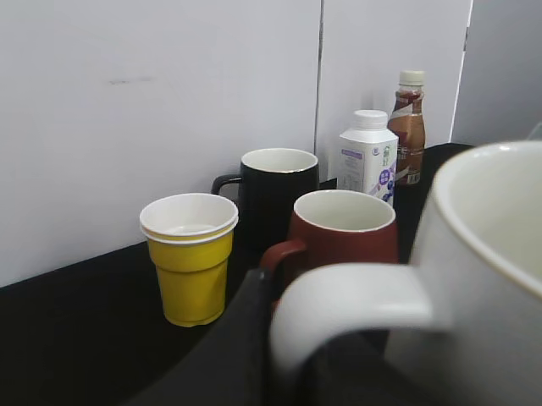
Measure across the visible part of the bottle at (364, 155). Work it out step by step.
True span ≈ 6.7 cm
Edge pixels: (339, 153), (395, 158)
Span in the image = sqrt((395 - 339)^2 + (158 - 153)^2) = 56 px
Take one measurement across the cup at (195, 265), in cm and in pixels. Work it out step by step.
True span ≈ 10.5 cm
Edge pixels: (185, 193), (204, 324)
Span in the image = sqrt((204 - 185)^2 + (324 - 193)^2) = 132 px
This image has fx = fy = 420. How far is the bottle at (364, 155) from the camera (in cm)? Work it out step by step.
Depth = focal length * true span / span in the image = 420 * 6.7 / 56 = 50.2 cm
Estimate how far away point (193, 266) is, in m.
0.300
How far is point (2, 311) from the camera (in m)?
0.328
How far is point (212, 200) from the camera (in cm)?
34.7
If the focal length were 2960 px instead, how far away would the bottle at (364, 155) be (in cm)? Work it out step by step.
Depth = focal length * true span / span in the image = 2960 * 6.7 / 56 = 354.1 cm
